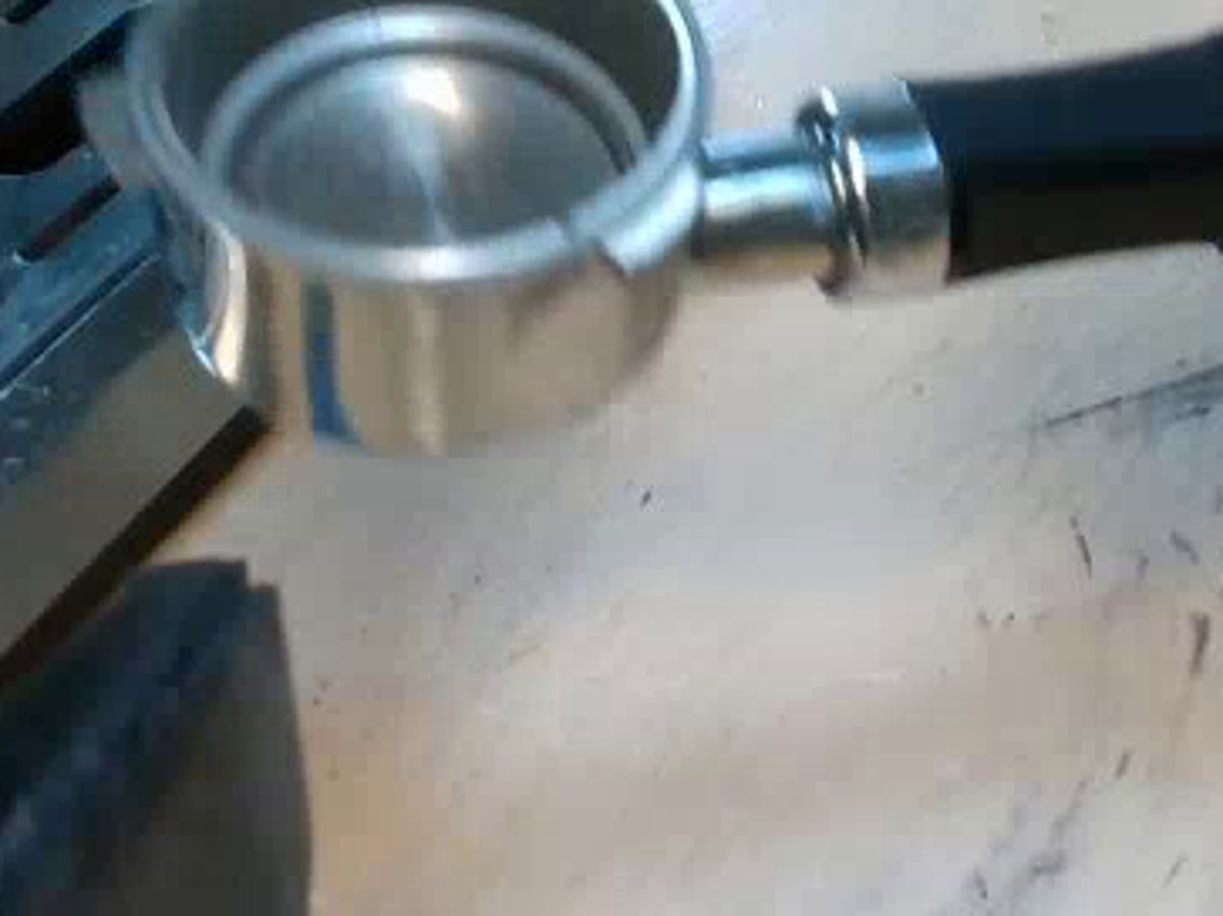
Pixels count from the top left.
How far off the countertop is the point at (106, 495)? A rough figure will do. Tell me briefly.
Its height is 3 centimeters.
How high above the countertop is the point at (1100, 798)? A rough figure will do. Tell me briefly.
It's 0 centimeters up.
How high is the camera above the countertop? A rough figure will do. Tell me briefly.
The camera is at 31 centimeters.
